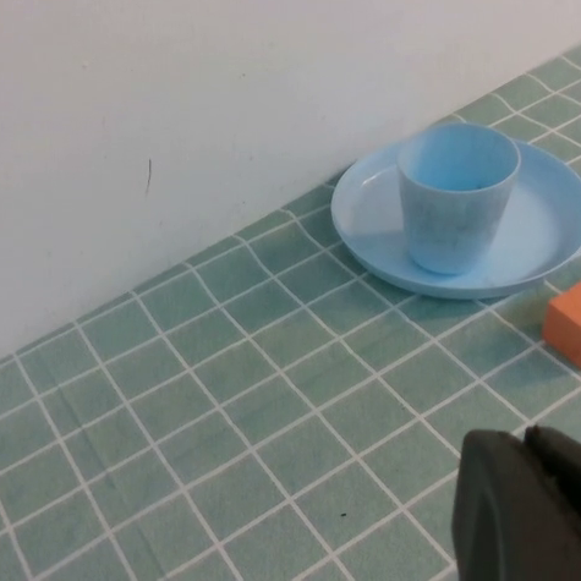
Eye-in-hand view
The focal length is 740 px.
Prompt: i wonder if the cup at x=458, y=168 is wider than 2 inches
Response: yes

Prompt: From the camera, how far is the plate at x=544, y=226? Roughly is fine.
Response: 23 inches

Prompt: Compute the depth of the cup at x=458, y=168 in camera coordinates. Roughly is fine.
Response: 21 inches

